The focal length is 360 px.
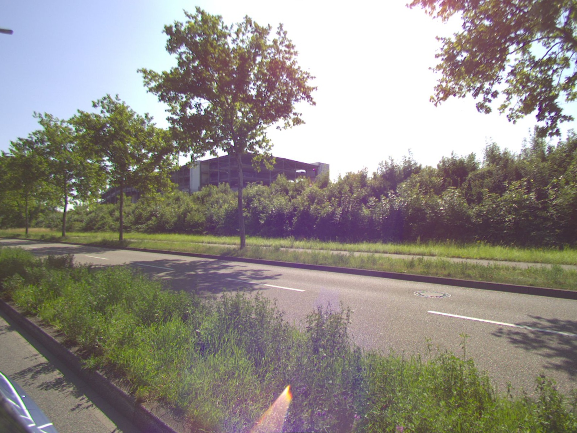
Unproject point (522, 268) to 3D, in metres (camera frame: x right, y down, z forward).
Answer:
(7.25, 1.56, 10.91)

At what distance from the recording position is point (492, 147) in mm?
25068

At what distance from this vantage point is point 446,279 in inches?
351

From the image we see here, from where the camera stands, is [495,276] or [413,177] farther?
[413,177]

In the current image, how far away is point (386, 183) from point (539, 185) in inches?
446

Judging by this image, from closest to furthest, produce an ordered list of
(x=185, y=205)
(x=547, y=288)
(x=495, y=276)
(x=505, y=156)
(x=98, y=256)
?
(x=547, y=288), (x=495, y=276), (x=98, y=256), (x=505, y=156), (x=185, y=205)

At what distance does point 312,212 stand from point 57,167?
24.3m

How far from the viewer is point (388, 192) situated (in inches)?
1113

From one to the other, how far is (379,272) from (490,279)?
9.40 ft

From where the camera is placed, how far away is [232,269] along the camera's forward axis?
11.9 m

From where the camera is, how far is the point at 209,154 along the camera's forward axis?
21048mm

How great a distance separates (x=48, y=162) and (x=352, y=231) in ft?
104

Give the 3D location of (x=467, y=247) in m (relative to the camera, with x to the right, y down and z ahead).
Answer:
(8.95, 1.51, 17.68)

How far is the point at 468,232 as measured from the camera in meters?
20.6

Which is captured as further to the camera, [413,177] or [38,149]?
[38,149]

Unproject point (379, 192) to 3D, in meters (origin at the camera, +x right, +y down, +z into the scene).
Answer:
(7.34, -1.90, 28.77)

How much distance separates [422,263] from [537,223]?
1050 cm

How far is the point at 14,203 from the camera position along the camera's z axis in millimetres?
62504

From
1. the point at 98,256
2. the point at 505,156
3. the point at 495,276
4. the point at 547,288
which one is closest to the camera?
the point at 547,288

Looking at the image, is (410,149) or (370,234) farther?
(410,149)

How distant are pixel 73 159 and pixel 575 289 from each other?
1541 inches

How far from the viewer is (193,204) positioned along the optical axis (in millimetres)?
51878

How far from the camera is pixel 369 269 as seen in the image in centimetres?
1047
